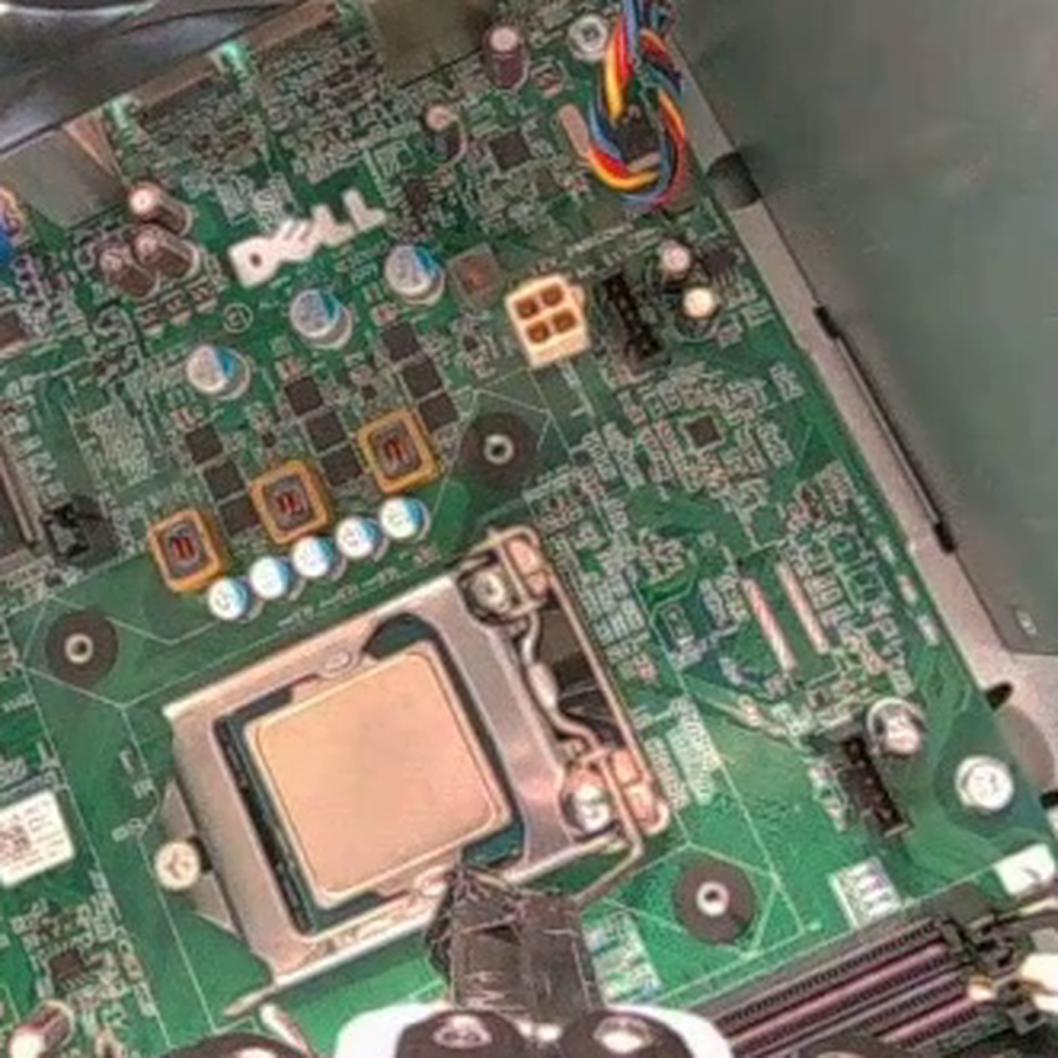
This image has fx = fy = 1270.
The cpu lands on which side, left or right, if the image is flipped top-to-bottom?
left
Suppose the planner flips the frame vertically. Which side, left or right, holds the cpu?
left
